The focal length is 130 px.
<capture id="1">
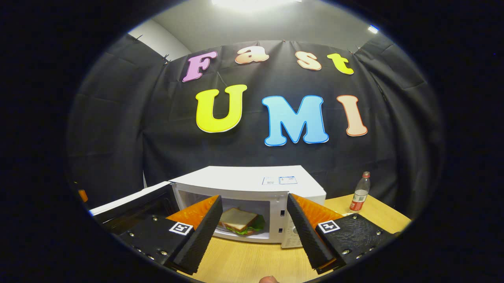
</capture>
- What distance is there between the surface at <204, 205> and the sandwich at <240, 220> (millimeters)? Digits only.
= 301
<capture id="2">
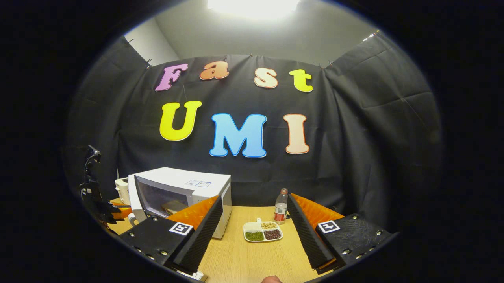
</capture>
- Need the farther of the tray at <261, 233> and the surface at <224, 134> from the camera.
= surface at <224, 134>
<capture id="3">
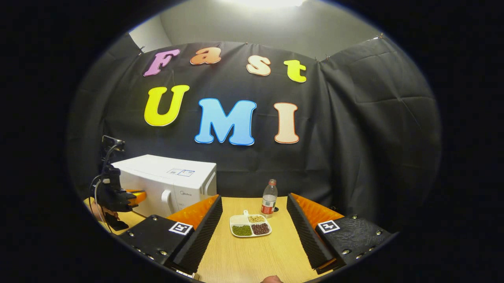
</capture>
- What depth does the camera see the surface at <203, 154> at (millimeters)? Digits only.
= 692
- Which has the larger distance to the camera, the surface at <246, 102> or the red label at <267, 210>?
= surface at <246, 102>
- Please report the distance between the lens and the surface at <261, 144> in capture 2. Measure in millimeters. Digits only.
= 770
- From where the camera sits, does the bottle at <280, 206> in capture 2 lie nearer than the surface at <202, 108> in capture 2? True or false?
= True
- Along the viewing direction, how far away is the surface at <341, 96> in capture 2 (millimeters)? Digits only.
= 729
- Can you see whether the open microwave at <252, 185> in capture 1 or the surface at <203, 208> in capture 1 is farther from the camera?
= open microwave at <252, 185> in capture 1
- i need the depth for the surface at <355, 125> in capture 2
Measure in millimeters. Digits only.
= 627
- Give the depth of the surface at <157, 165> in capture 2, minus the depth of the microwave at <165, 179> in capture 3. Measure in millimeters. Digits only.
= 411
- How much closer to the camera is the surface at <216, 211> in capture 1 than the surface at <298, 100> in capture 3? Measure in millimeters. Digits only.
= 663
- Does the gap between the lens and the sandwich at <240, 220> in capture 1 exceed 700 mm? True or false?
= False
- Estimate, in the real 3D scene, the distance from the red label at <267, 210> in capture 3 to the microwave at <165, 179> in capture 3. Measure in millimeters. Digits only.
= 421
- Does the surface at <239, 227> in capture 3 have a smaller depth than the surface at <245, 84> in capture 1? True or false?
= True
